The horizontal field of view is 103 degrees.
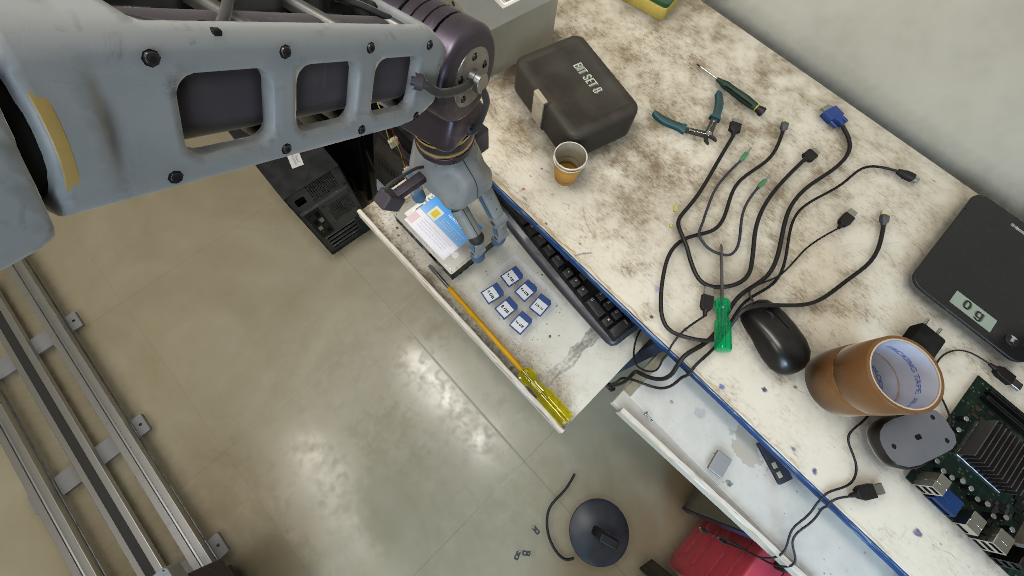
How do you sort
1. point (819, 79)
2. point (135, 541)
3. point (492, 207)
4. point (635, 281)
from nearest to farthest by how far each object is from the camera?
point (492, 207) < point (635, 281) < point (819, 79) < point (135, 541)

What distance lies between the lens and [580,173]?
0.640 m

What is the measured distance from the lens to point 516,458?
1196 millimetres

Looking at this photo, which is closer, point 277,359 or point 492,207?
point 492,207

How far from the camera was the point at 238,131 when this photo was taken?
3.651 feet

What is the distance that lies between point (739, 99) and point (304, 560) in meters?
1.446

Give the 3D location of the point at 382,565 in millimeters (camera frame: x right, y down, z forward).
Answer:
(-343, 734, 1095)

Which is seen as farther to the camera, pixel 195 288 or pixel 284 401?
pixel 195 288

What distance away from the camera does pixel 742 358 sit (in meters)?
0.554

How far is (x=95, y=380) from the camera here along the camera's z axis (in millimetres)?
1181

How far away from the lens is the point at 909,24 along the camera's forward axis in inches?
23.86

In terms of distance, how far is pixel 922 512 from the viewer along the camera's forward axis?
0.500 m

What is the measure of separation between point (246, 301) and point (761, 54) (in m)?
1.486

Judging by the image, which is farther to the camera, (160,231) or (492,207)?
(160,231)

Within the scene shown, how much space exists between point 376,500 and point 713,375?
0.997 meters

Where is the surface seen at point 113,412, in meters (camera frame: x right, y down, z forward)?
(-1.112, 0.347, 1.155)

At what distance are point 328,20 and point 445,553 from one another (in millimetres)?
1236

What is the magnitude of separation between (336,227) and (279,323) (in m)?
0.351

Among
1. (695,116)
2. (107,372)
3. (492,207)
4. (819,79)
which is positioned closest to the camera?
(492,207)

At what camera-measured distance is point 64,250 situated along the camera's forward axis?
134.8cm

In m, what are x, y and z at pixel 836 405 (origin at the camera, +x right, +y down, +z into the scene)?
(0.401, 0.145, 0.512)

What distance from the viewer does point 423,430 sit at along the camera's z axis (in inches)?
47.67
